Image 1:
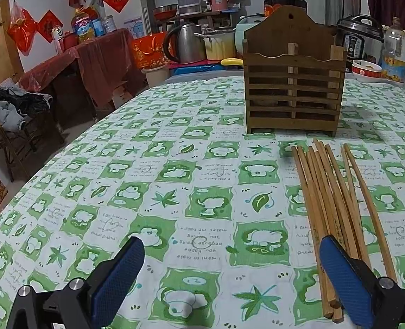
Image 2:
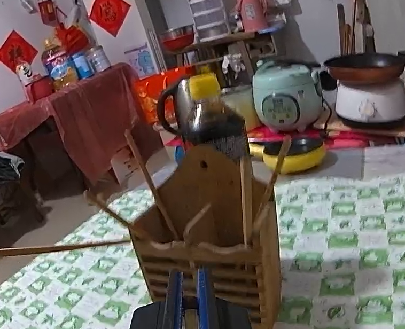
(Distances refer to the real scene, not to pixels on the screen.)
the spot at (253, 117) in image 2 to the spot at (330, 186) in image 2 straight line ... 52.7 cm
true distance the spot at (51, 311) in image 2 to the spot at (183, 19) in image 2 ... 256.5 cm
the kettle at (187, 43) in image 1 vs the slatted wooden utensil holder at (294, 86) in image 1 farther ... the kettle
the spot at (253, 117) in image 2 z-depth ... 109.2 cm
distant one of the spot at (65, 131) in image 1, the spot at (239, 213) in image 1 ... the spot at (65, 131) in image 1
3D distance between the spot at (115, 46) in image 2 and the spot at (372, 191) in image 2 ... 247.4 cm
